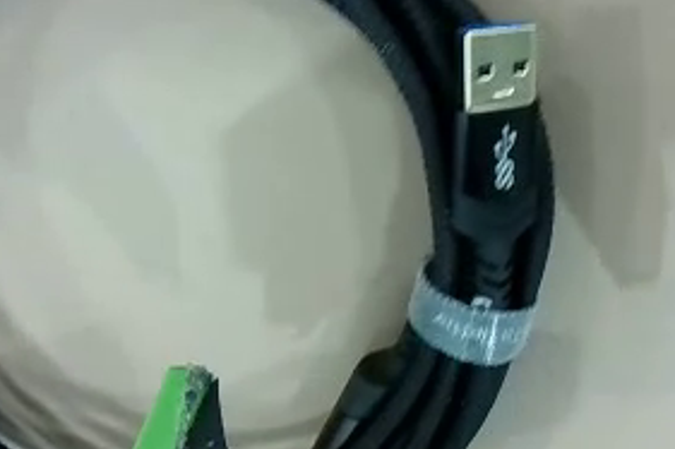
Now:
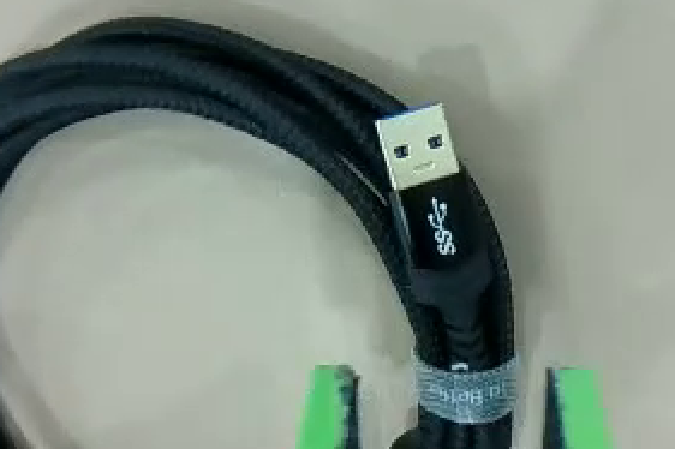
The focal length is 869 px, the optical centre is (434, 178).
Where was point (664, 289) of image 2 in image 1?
out of view
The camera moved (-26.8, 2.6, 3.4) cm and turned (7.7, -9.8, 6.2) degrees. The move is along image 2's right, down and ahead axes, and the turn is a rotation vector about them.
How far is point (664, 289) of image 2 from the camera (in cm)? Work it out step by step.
Match in image 1: out of view, so can't triangulate
Depth by eye ≈ 16.5 cm
